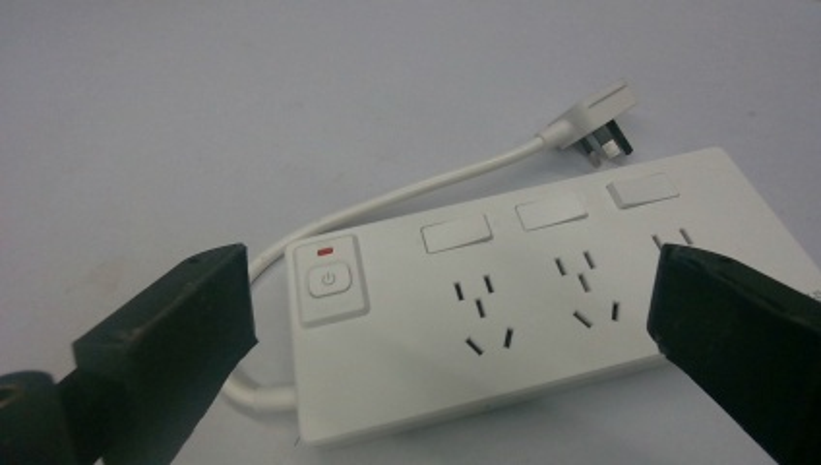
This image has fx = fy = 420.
How about the power button at pixel column 330, row 281, does it exceed 32 mm across?
Answer: nope
Estimate the camera's range to the white power strip at pixel column 541, row 320. Reply in plain English.
Answer: By my estimate, the white power strip at pixel column 541, row 320 is 166 mm from the camera.
How far into the scene is the plug at pixel column 599, row 132, counting from the camera? Reply in plain English.
Answer: The picture puts the plug at pixel column 599, row 132 at a depth of 218 mm.
distance from camera to the power button at pixel column 330, row 281? Reply in plain English.
Answer: The depth of the power button at pixel column 330, row 281 is 177 mm.
How far is the plug at pixel column 599, row 132 from the white power strip at pixel column 541, row 320? Reply in plain English.
Answer: Going straight from the plug at pixel column 599, row 132 to the white power strip at pixel column 541, row 320 covers 111 mm.
